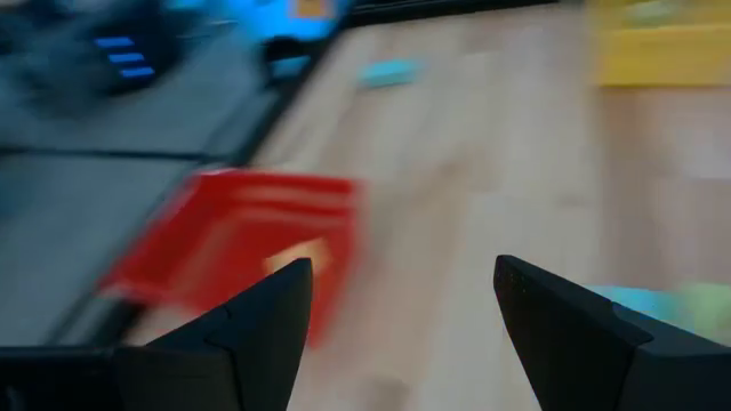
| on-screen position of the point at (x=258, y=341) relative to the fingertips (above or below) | Below. |
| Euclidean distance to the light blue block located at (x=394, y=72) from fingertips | 14.0 in. |
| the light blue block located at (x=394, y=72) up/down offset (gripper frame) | Up 2.3 in. |
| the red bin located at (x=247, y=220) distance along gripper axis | 8.0 in. |
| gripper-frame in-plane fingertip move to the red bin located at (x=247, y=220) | Left 4.6 in and down 2.5 in. |
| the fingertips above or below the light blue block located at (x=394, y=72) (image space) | Below. |
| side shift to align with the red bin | Left 4.6 in. |
